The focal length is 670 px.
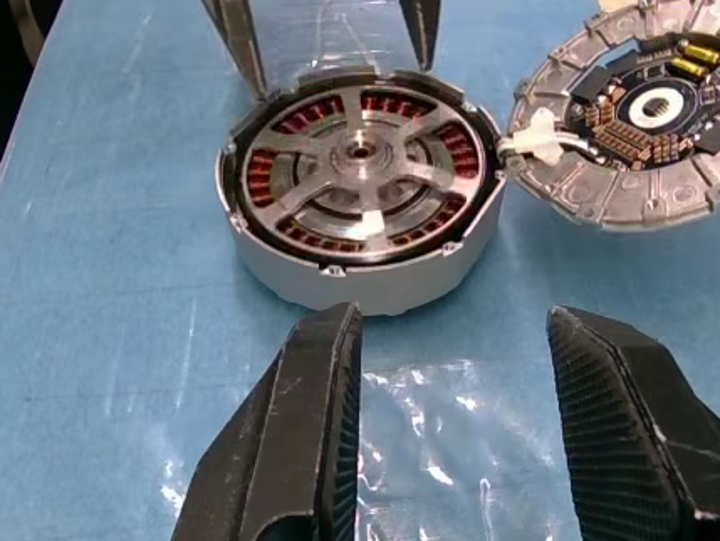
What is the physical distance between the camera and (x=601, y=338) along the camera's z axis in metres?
0.08

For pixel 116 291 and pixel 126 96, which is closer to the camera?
pixel 116 291

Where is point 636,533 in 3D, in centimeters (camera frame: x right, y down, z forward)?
(2.9, 2.8, 6.9)

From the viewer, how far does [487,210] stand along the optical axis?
0.659 feet

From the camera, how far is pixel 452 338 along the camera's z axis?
22.0cm

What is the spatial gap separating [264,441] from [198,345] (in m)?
0.16

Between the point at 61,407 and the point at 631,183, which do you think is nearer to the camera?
the point at 631,183

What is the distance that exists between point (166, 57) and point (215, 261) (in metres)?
0.13

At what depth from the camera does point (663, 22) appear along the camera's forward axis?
8.07 inches

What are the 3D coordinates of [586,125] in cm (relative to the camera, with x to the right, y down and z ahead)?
(7.2, -4.6, 20.5)

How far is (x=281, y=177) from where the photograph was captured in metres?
0.21

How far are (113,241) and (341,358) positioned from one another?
0.19m

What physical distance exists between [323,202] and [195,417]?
0.256 ft

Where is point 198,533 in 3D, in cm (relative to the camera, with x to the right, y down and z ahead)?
(-1.5, 2.4, 6.1)

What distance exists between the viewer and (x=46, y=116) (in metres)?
0.29

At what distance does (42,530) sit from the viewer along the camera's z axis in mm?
190

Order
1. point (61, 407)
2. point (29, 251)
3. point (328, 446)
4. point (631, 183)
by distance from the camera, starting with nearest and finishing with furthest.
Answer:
point (328, 446) → point (631, 183) → point (61, 407) → point (29, 251)

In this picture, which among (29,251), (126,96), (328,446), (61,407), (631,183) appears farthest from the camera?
(126,96)

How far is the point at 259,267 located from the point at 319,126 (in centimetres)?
5.6

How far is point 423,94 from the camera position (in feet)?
0.76

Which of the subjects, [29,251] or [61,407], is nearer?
[61,407]

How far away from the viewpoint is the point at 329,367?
0.08m

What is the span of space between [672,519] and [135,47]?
0.32m
